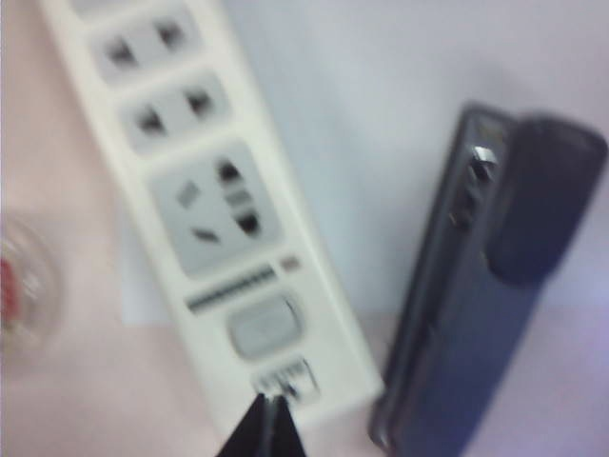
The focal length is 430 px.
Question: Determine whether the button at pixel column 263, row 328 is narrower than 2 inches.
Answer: Yes

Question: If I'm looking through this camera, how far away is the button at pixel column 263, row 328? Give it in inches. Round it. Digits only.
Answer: 5

